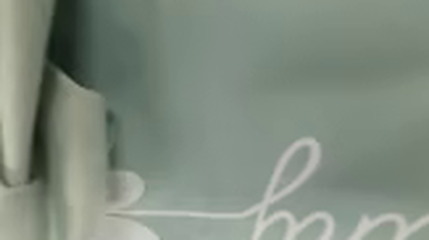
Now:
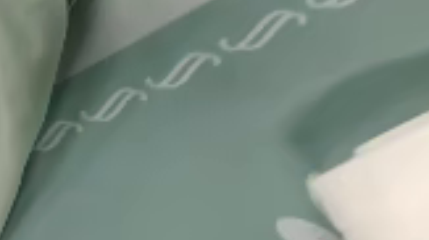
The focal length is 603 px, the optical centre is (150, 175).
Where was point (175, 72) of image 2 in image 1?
out of view
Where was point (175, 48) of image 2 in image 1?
out of view
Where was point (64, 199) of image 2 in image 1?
out of view
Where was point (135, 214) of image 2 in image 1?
out of view
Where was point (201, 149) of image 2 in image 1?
out of view
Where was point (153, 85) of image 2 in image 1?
out of view
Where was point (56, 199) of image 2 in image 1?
out of view
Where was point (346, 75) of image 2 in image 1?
out of view
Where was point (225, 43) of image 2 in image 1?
out of view
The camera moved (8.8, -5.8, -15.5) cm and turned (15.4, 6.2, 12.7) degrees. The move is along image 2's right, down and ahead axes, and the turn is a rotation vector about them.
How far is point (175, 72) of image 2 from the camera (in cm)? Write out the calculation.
Match in image 1: out of view, so can't triangulate
Depth by eye: about 24.1 cm
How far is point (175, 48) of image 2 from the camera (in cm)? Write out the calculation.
Match in image 1: out of view, so can't triangulate
Depth by eye: about 23.8 cm
